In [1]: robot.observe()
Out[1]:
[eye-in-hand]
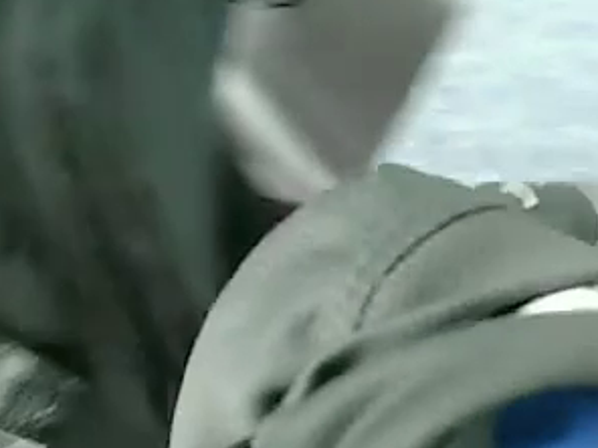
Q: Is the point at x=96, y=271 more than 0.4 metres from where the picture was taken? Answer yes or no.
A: yes
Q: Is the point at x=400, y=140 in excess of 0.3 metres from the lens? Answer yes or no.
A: yes
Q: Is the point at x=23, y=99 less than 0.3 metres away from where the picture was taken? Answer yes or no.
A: no
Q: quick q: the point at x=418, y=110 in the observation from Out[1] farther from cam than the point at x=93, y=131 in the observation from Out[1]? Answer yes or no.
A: no
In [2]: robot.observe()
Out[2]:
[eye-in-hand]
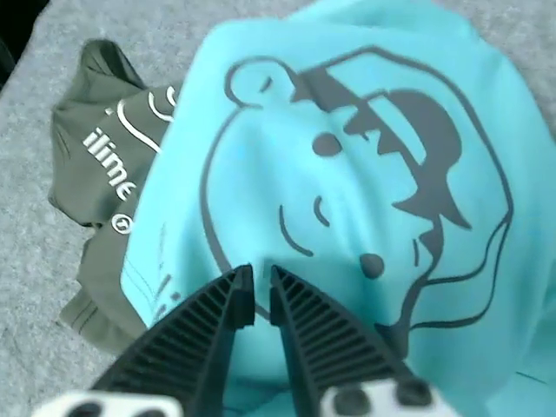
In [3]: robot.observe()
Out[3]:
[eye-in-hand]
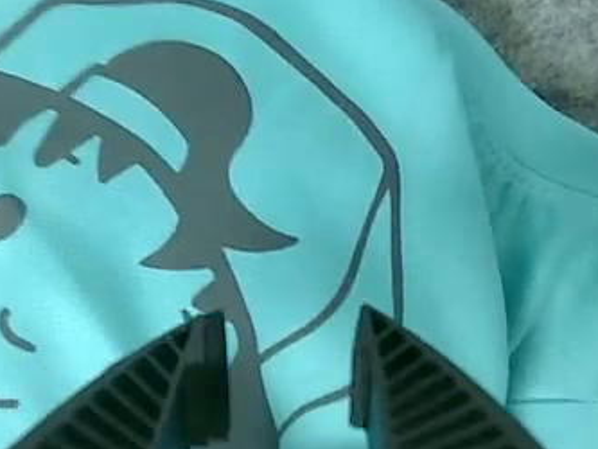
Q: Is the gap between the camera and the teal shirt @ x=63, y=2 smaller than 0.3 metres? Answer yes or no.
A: yes
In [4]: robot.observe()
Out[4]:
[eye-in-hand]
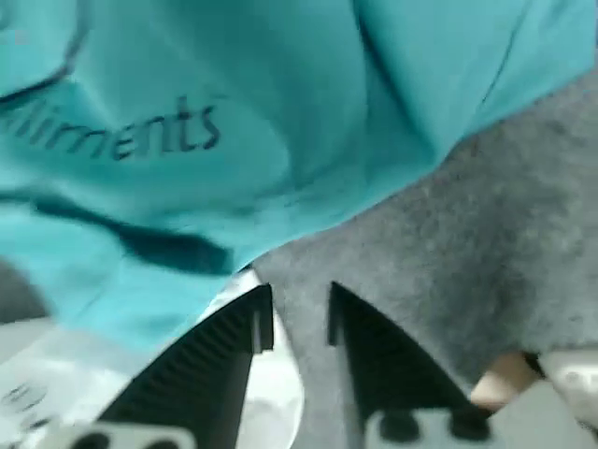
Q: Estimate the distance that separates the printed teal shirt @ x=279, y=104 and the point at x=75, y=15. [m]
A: Somewhere around 0.086 metres.
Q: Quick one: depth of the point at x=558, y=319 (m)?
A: 0.195 metres, roughly.
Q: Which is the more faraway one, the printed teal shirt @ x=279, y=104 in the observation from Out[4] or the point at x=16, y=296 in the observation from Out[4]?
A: The point at x=16, y=296 in the observation from Out[4], I'd say.
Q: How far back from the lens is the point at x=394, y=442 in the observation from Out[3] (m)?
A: I'd say 0.100 metres.
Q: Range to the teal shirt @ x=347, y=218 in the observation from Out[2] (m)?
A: Approximately 0.137 metres.
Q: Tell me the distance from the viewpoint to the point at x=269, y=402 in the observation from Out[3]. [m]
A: Looks like 0.180 metres.
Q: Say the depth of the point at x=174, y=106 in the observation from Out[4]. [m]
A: About 0.171 metres.
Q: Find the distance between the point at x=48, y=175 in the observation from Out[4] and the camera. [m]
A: I'd estimate 0.173 metres.
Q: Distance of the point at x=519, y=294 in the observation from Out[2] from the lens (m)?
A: 0.155 metres, roughly.
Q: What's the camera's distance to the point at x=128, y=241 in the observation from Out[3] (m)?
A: The point at x=128, y=241 in the observation from Out[3] sits about 0.170 metres away.
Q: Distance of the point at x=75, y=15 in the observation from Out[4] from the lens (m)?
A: The depth is 0.163 metres.
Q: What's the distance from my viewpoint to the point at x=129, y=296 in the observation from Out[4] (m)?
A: I'd estimate 0.175 metres.
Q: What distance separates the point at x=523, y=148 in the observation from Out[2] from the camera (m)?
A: It's roughly 0.159 metres from the lens.
